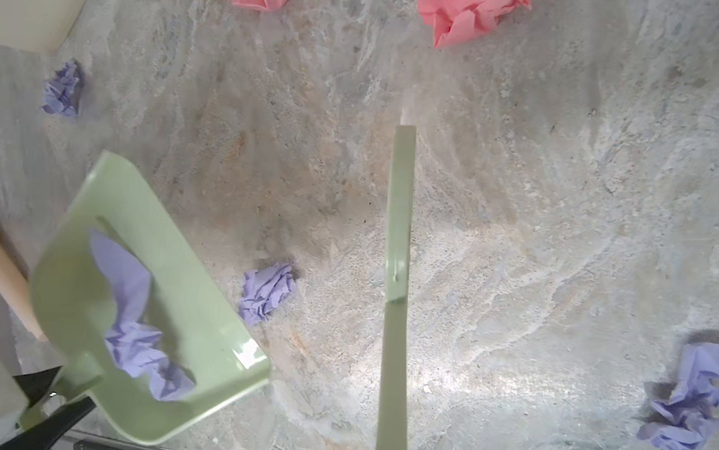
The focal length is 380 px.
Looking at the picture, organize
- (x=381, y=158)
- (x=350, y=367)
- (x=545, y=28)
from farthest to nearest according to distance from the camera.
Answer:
(x=350, y=367) → (x=381, y=158) → (x=545, y=28)

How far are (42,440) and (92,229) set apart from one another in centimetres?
13.8

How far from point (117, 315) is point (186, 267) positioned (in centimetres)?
5.8

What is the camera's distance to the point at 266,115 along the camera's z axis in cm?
35.5

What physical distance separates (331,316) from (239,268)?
11.4cm

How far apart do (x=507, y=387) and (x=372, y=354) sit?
0.367ft

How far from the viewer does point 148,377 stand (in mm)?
239

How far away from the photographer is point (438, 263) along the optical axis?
28.2cm

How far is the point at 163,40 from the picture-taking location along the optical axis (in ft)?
1.357

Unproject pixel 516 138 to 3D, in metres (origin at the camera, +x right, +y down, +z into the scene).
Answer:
(0.105, -0.052, 0.253)

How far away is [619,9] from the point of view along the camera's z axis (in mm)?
225

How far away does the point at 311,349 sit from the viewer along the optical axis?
13.56 inches

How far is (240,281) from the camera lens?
385 millimetres

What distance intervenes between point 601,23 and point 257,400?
40.6 centimetres

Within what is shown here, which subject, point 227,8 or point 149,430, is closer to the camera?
point 149,430

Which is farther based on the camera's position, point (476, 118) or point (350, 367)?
point (350, 367)

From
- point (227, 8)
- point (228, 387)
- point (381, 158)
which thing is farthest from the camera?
point (227, 8)

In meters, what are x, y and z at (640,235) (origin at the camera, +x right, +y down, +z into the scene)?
(0.171, 0.007, 0.220)

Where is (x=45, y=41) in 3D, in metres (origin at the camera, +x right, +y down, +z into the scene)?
(-0.362, -0.195, 0.484)

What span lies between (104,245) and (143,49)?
28.5cm

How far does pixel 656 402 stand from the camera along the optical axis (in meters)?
0.206

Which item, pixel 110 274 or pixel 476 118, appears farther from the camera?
pixel 476 118

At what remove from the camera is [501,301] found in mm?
260
